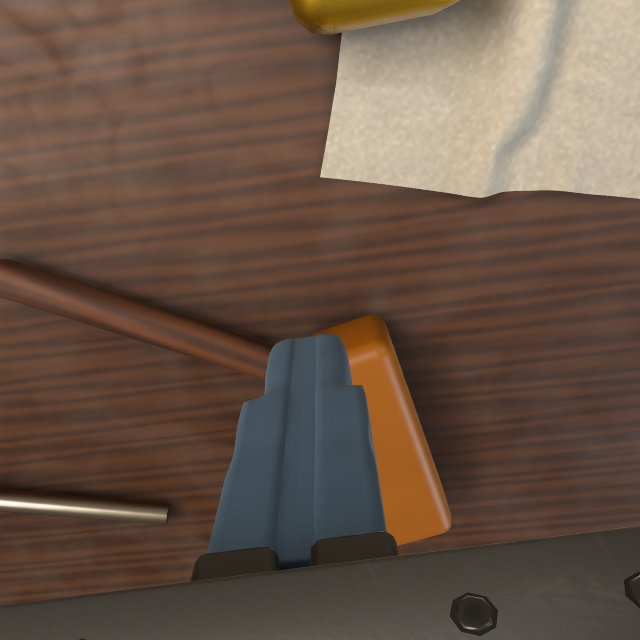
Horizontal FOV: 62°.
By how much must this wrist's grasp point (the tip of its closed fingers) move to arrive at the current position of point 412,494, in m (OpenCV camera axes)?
(0.063, 0.099, 0.202)

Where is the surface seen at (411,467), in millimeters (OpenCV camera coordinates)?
(59, 95, 346)

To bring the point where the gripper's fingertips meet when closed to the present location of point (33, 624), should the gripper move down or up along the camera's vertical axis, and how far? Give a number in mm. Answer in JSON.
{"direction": "down", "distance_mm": 19}

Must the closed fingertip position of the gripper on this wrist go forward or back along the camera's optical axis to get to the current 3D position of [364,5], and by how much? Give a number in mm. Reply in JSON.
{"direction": "forward", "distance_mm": 85}

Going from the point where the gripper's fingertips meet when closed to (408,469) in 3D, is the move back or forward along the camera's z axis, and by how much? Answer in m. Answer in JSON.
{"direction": "forward", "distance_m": 0.194}

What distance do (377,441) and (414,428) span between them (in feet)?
0.08

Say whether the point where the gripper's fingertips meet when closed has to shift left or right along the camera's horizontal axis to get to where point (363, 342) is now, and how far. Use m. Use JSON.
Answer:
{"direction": "right", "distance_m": 0.028}

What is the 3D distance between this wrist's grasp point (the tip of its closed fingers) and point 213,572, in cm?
8.0

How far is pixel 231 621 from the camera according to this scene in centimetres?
5.9

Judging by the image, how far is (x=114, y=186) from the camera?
32.7cm

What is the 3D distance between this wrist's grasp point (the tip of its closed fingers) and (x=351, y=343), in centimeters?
17.4

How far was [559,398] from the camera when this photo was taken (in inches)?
15.33

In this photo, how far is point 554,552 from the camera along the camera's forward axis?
0.06 metres

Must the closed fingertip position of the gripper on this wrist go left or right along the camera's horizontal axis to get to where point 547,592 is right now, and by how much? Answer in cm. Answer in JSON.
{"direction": "right", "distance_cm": 2.5}

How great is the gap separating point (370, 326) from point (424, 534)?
153mm

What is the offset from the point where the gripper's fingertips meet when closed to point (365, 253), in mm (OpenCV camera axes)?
(31, -60, 192)

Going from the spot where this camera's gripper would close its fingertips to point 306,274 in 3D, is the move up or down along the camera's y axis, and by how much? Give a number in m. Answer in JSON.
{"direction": "up", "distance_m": 0.047}

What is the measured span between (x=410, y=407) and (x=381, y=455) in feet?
0.12

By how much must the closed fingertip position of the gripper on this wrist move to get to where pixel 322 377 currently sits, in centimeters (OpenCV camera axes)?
(0.2, -0.4, -2.8)

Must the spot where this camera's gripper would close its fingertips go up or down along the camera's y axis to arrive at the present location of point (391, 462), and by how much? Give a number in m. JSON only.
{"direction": "down", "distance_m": 0.075}
